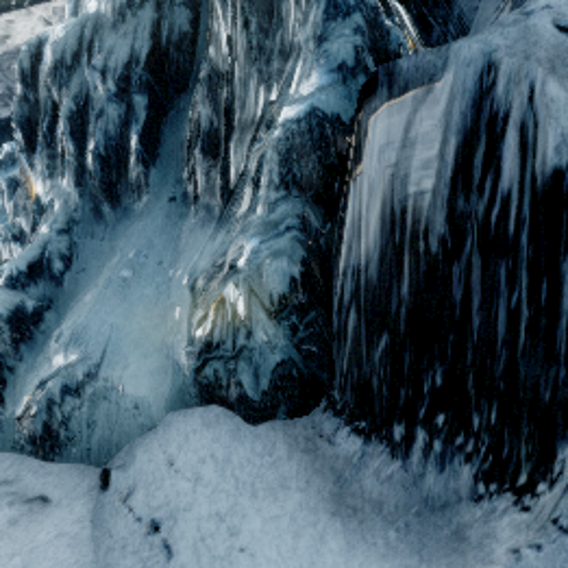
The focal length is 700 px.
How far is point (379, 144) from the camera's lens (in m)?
4.38

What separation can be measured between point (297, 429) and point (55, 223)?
3.71 meters

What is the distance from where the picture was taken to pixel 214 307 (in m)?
5.70

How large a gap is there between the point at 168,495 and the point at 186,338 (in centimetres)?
140

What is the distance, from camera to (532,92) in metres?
3.57

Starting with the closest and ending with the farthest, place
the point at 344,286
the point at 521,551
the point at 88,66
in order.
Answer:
the point at 521,551 < the point at 344,286 < the point at 88,66

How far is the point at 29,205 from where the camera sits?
8.51 metres

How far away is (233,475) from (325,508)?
33.2 inches

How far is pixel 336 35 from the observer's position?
5.42m

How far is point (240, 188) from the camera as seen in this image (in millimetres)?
6125

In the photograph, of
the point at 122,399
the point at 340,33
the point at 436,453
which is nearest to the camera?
the point at 436,453

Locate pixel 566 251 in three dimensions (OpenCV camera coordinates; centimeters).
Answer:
(141, -13, 358)

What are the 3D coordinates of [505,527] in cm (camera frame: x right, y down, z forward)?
(135, 147, 398)

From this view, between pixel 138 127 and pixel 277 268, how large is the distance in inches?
114

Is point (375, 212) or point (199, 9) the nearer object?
point (375, 212)

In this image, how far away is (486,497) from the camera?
422 cm

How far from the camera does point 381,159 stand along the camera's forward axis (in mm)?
4387

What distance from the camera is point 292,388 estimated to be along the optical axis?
17.9 feet

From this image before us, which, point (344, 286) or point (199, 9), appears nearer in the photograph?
point (344, 286)

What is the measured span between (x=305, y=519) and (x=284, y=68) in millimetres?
3483

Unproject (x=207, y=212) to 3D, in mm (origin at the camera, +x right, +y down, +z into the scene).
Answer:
(-695, -592, 6725)

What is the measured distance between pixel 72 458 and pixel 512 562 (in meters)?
4.45

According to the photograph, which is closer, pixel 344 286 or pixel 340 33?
pixel 344 286
